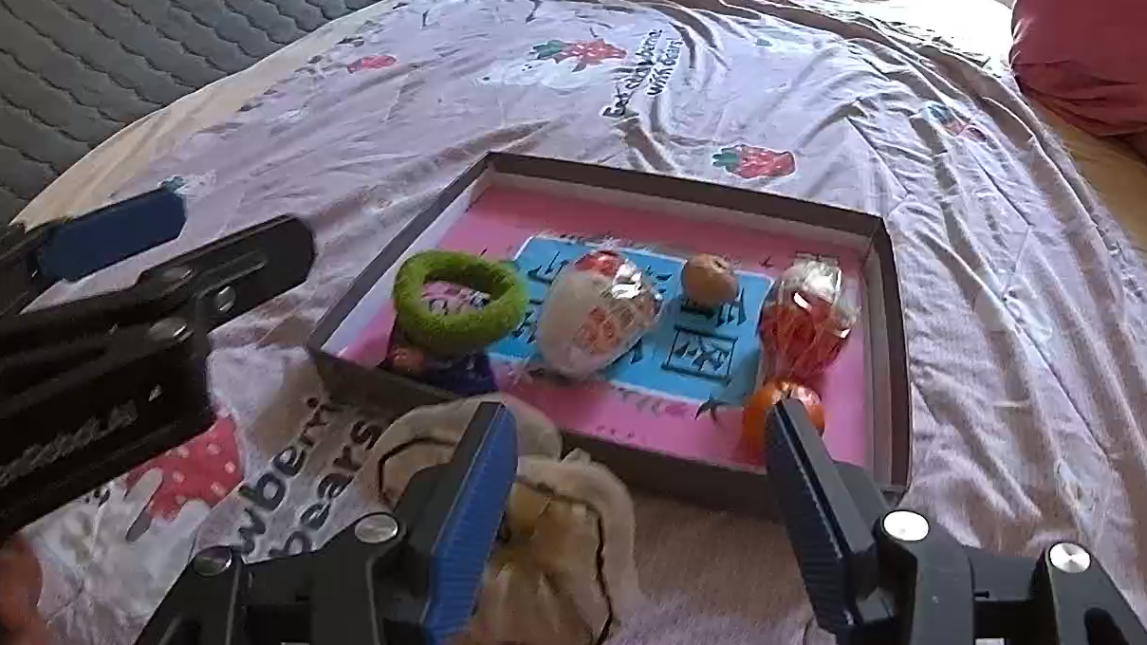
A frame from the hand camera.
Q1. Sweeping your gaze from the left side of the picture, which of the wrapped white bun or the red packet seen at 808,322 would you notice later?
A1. the red packet

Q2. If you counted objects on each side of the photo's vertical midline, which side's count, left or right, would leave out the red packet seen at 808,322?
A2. left

